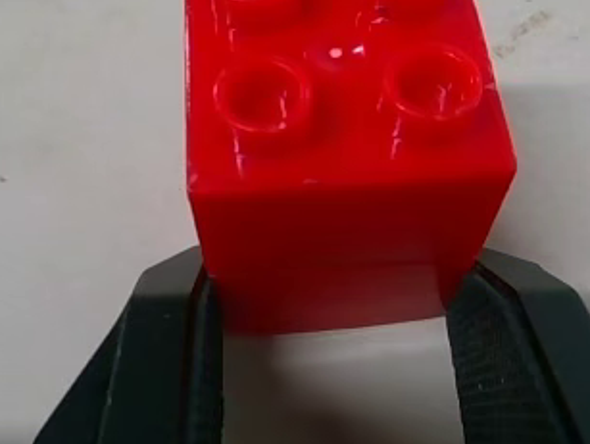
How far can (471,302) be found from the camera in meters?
0.09

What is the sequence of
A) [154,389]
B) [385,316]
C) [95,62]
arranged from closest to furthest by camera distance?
[154,389]
[385,316]
[95,62]

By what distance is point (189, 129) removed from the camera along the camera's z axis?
0.243ft

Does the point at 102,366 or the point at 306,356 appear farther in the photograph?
the point at 306,356

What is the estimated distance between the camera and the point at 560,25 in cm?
12.2

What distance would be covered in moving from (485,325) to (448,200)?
17 mm

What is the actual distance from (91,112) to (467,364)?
66mm

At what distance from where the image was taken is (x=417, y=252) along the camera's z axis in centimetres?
8.2

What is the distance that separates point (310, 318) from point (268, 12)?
0.04 m

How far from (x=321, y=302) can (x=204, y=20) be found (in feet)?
0.11

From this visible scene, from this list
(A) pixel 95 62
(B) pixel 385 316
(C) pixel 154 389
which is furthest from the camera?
(A) pixel 95 62

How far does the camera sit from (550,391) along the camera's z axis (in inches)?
2.71

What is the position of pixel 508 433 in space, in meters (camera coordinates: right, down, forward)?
(0.021, 0.020, 0.076)

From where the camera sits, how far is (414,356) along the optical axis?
0.10 metres

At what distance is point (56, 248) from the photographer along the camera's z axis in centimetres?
10.5

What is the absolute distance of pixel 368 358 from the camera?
9.7 cm

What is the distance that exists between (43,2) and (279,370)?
0.07 m

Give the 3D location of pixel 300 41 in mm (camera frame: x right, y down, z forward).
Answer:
(1, -19, 78)

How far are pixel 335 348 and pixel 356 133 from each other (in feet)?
0.12

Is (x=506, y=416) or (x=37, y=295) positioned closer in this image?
(x=506, y=416)

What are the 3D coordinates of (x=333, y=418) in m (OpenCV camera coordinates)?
(0.005, 0.024, 0.094)

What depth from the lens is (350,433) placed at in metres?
0.09
